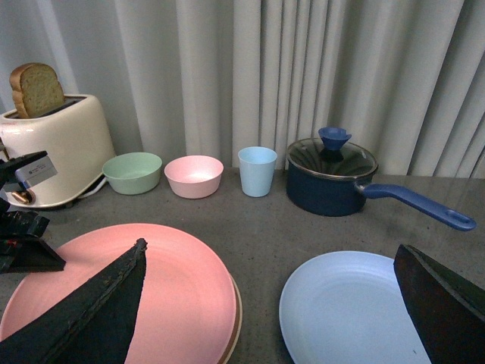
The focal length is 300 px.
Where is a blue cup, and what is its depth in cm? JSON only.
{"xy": [258, 170], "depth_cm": 55.9}
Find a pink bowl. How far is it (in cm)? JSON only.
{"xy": [195, 174], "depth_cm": 64.6}
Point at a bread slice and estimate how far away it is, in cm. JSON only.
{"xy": [37, 87], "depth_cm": 52.4}
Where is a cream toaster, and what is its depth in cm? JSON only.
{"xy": [52, 147], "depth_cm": 49.7}
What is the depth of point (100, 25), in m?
0.586
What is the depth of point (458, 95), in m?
0.577
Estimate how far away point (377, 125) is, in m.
0.654
